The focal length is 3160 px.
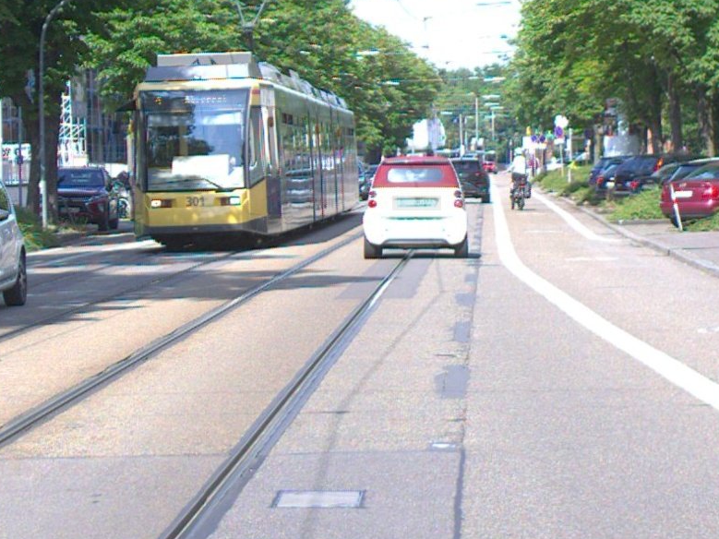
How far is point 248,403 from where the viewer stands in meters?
19.2

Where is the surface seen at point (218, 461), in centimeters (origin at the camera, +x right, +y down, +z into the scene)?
(-71, 96, 1590)

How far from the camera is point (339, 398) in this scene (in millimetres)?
19661

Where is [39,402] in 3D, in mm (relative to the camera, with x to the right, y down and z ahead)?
(-1998, 825, 19691)

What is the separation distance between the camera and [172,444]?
16667 mm

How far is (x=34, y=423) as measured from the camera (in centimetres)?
1833

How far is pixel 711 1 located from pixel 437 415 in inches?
2115

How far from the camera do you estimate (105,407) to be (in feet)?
63.0

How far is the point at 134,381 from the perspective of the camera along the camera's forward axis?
2141 cm

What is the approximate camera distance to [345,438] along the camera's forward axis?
55.3 ft

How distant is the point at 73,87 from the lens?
75.4 metres

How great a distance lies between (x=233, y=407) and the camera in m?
19.0

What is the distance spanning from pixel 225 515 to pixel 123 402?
5895 mm

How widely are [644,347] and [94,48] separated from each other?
52.9 metres

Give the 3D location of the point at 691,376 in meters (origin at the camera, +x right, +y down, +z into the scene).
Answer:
(2.21, 0.70, 21.13)
